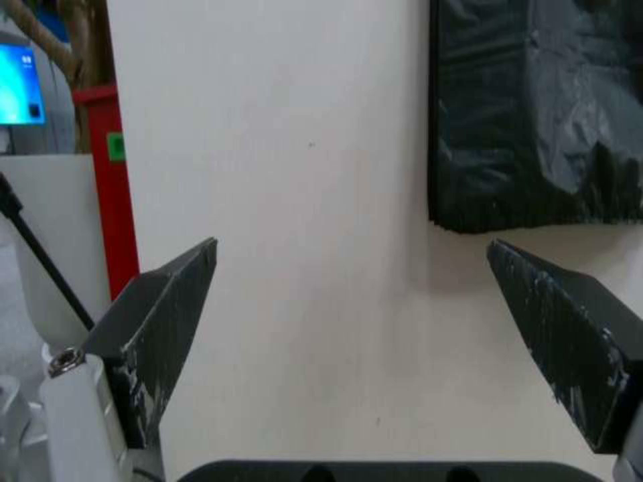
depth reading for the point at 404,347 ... 47.0cm
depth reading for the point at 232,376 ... 50.1cm
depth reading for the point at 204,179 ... 45.3cm
